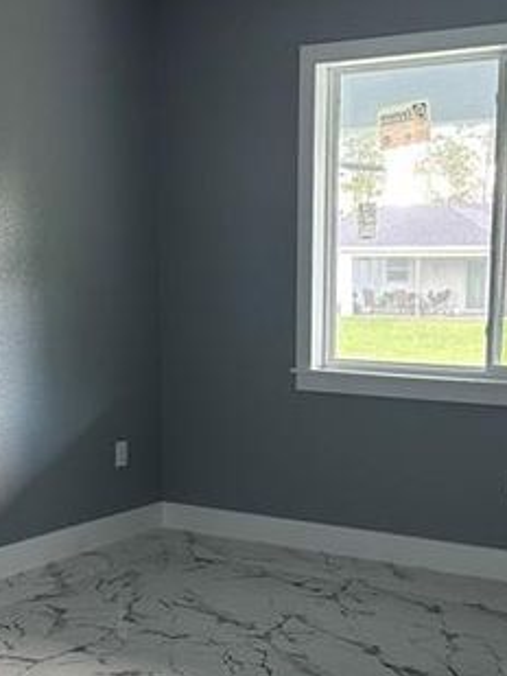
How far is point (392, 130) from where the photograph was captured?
4588mm

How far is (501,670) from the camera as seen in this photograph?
327 centimetres

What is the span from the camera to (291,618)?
3816 millimetres

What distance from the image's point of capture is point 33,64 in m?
4.43

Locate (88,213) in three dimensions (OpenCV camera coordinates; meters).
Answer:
(-0.74, -0.55, 4.74)

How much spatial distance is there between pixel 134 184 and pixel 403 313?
1.45 metres

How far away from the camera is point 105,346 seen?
192 inches

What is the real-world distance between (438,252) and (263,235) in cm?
85

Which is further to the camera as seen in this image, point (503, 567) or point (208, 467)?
point (208, 467)

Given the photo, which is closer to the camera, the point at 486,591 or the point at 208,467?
the point at 486,591

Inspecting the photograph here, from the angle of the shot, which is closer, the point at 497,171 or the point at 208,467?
the point at 497,171

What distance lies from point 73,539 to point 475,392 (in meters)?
1.94

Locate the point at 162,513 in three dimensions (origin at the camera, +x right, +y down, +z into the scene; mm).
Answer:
(-463, 902, 5207)

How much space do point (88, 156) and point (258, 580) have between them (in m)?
2.04

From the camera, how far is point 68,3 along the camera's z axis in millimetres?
4591

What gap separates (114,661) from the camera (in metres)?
3.38

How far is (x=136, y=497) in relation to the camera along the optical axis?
5066 millimetres

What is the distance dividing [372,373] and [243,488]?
90 cm

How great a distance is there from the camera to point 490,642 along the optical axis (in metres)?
3.52

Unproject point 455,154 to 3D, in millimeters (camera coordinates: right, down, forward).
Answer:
(868, -777, 4426)

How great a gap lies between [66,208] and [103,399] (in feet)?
2.93
